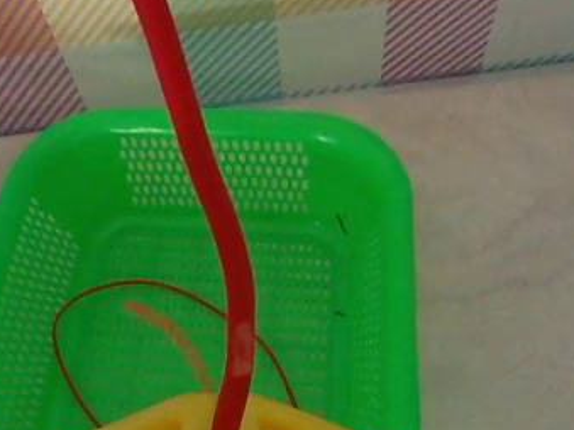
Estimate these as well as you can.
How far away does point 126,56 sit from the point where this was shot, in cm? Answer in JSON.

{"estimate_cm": 53}

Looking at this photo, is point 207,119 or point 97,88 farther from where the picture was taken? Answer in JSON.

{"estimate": "point 97,88"}

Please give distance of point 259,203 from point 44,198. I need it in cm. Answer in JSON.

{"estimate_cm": 16}

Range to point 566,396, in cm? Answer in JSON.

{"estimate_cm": 45}

